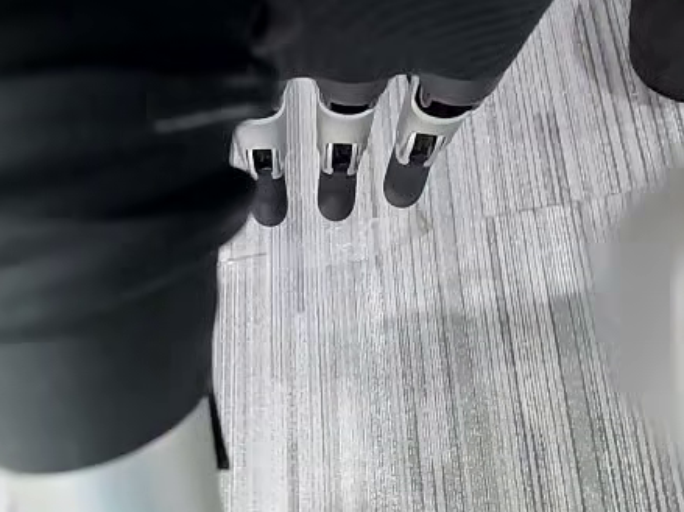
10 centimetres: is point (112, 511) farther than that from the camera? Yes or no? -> no
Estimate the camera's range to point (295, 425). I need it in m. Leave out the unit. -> 0.643
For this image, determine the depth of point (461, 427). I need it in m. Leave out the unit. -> 0.559
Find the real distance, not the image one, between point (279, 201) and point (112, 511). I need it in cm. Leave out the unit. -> 10.8
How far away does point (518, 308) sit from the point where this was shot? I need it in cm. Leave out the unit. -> 55.5
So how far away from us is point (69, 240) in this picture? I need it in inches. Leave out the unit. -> 1.9
